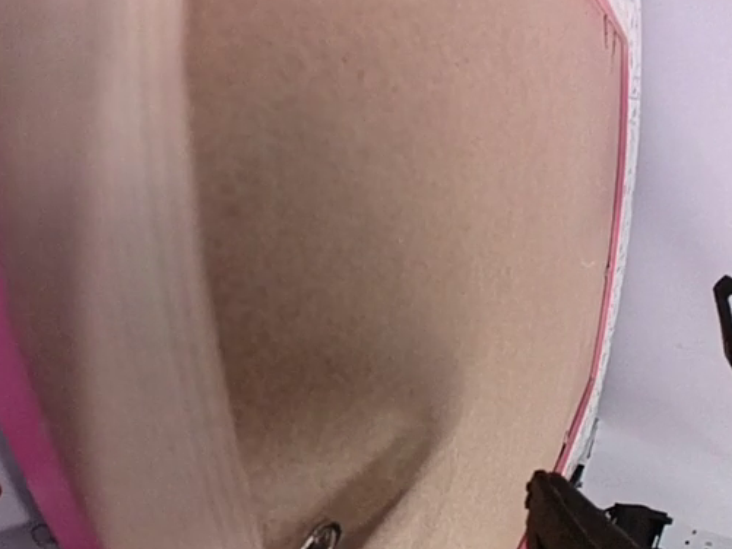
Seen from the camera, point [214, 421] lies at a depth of 8.4 cm.
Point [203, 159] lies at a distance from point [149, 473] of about 5.2 cm.
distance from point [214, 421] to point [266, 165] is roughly 4.7 cm
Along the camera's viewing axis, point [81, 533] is 6.5 cm out.
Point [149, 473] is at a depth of 7.3 cm.
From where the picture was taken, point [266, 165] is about 8.6 cm away.
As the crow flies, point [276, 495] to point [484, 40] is 14.5 cm.
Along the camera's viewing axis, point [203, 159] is 7.5 cm out.
